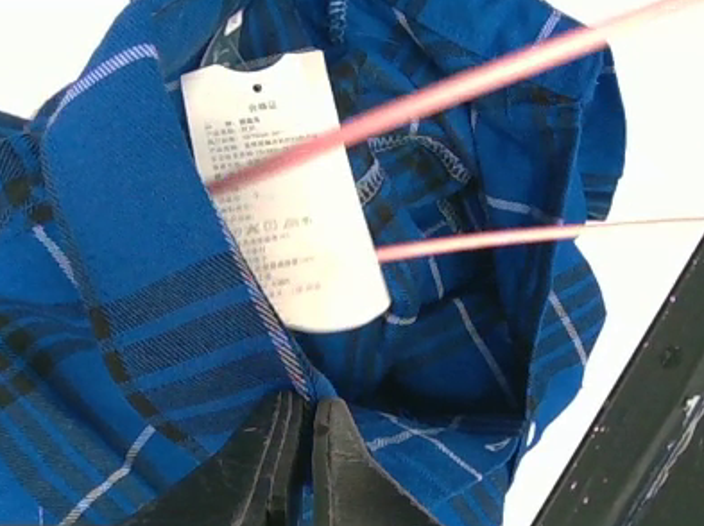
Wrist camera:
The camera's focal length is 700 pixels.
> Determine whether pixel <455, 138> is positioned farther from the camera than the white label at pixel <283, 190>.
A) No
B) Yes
B
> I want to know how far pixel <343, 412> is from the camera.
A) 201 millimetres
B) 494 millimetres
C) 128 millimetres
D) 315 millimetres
C
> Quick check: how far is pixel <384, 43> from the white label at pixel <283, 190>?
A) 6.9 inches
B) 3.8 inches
B
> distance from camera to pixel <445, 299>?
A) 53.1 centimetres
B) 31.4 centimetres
B
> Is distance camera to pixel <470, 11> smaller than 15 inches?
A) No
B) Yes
B
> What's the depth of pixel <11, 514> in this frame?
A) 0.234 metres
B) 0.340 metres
A
